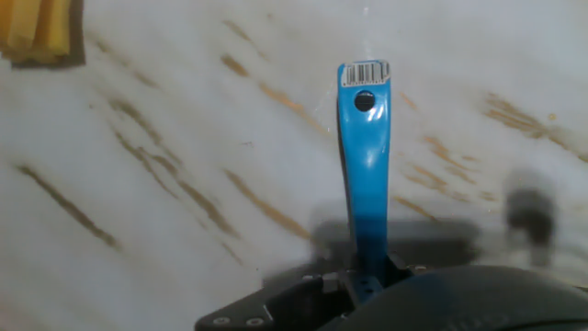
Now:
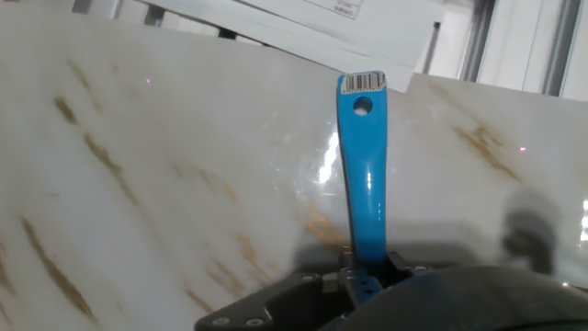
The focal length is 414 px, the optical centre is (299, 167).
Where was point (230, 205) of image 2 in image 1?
[410, 111]
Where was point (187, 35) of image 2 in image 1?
out of view
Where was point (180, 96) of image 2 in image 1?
[337, 24]
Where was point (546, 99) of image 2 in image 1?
out of view
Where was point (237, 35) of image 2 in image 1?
out of view
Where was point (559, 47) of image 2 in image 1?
out of view
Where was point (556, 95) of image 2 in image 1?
out of view
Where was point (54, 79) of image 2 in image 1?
[216, 39]
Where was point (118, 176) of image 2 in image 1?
[301, 112]
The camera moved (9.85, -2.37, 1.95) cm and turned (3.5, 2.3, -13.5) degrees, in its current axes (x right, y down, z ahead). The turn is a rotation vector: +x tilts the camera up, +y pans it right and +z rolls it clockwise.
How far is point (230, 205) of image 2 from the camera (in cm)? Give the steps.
Same point in image 1: (410, 111)
Lens distortion: small
Corrected for the turn = (410, 111) rotated by (-3.5, -2.3, 13.5) degrees = (399, 162)
Disparity in x = 399 - 230 = 169 px
Pixels from centre = 399 - 299 = 100 px
Depth = (focal length * move right - pixels from centre * move ahead) / disparity = (414 * 9.85 - 100 * 1.95) / 169 = (4077.9 - 195) / 169 = 3882.9 / 169 = 23.0 cm
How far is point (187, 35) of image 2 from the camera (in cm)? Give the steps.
Same point in image 1: out of view, so can't triangulate
Depth by eye: about 24.0 cm
